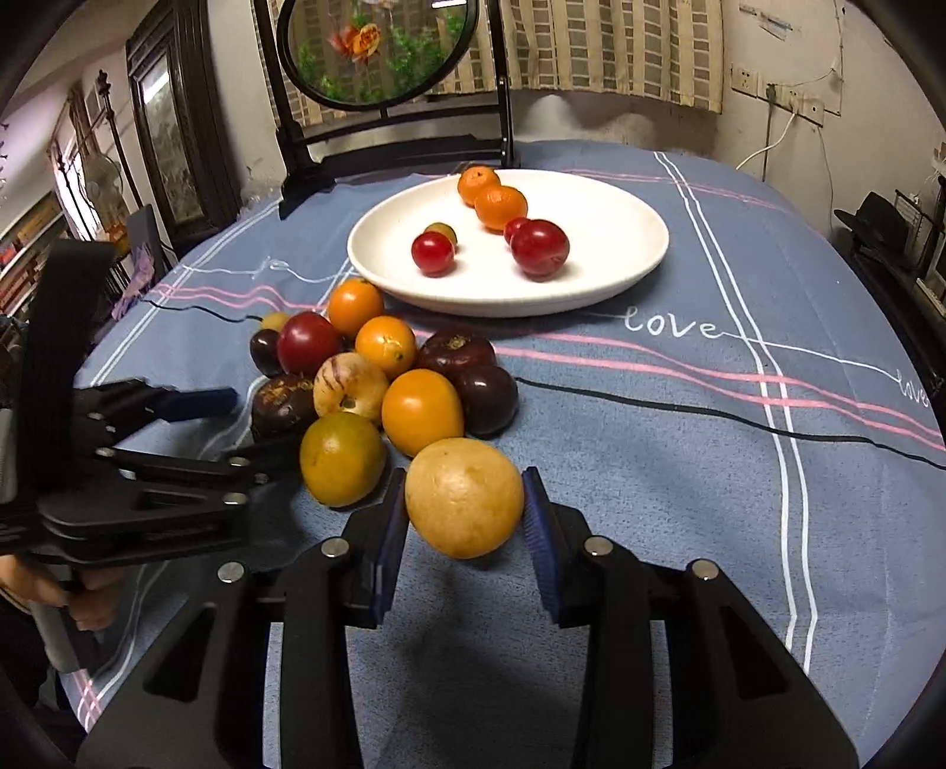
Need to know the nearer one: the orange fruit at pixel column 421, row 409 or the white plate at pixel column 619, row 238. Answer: orange fruit
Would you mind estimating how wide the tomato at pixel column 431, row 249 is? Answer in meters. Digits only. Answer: 0.029
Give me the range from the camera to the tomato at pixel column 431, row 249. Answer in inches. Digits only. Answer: 9.5
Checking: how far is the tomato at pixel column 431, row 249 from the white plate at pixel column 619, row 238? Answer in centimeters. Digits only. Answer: 15.3
